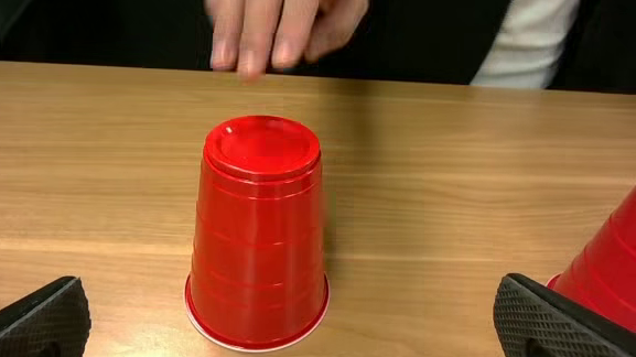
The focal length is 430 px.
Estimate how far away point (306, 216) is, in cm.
21.1
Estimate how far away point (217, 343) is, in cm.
25.1
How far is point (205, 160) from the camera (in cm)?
21.7
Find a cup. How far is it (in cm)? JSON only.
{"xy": [257, 293], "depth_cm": 22.6}
